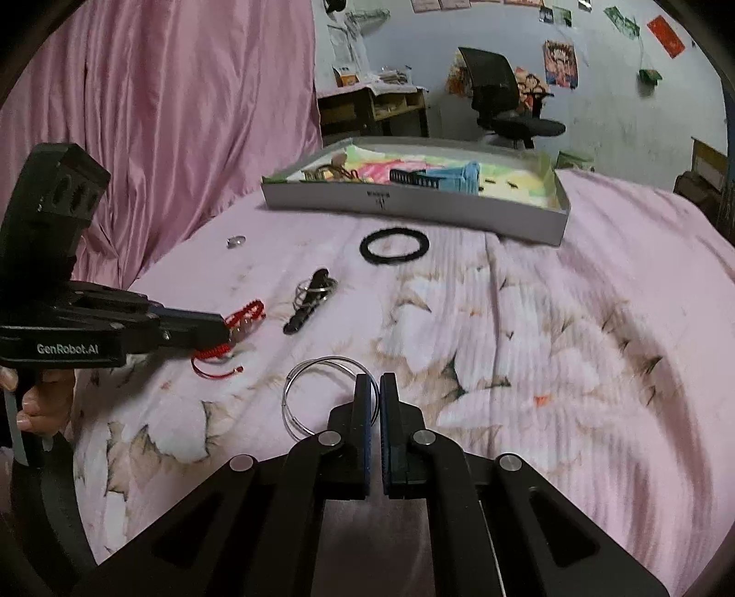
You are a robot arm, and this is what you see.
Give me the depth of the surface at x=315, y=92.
It's 80.5 cm away.

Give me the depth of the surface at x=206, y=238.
It's 30.1 cm away.

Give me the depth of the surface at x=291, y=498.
It's 5.3 cm away.

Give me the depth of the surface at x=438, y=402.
It's 12.9 cm away.

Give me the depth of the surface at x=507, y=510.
It's 5.0 cm away.

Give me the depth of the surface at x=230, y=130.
It's 61.0 cm away.

